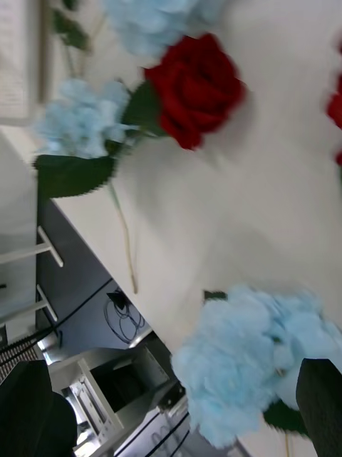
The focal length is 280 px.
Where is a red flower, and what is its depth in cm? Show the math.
Position in the image: (194, 88)
Edge pixels: (161, 117), (228, 57)
Apparent span = √((228 - 161)² + (117 - 57)²) = 90 px
True span ≈ 7.5 cm
Distance from the camera = focal length × true span / apparent span = 280 × 7.5 / 90 = 23.3 cm
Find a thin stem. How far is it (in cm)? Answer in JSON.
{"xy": [127, 245], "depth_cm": 45.7}
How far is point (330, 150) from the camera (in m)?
0.209
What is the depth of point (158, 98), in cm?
24.8
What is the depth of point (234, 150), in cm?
27.0
